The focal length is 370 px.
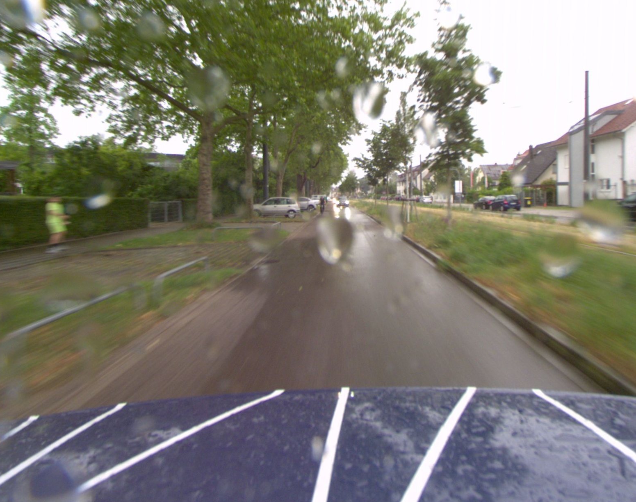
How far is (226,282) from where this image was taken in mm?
7856

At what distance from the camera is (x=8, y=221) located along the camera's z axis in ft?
36.8

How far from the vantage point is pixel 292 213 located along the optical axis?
24768 mm

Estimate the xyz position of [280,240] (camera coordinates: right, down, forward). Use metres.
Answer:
(-1.35, -0.46, 14.50)

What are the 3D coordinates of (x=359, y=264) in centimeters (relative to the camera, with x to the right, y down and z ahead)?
(107, 30, 924)

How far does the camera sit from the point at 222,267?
31.1 feet

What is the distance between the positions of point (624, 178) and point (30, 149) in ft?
157

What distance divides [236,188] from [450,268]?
92.0 feet

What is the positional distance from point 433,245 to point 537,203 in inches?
1581

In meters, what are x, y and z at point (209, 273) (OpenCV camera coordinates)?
(-2.44, 0.46, 8.94)

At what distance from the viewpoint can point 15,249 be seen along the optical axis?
11.7m

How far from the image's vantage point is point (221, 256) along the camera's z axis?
11.3 metres

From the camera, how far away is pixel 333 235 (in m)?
16.3

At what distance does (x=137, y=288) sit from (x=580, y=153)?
4095 centimetres

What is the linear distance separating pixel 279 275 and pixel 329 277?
123 cm

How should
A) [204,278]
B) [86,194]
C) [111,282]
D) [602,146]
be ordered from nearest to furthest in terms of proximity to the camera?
1. [204,278]
2. [111,282]
3. [86,194]
4. [602,146]

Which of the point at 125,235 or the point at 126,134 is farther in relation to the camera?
the point at 126,134

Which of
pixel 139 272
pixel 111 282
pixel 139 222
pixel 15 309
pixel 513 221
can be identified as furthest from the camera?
pixel 513 221

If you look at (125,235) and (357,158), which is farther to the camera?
(357,158)

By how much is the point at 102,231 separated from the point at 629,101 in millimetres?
47663

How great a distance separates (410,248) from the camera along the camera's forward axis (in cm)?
1128

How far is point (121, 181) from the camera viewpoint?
1778cm

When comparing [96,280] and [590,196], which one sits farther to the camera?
[590,196]
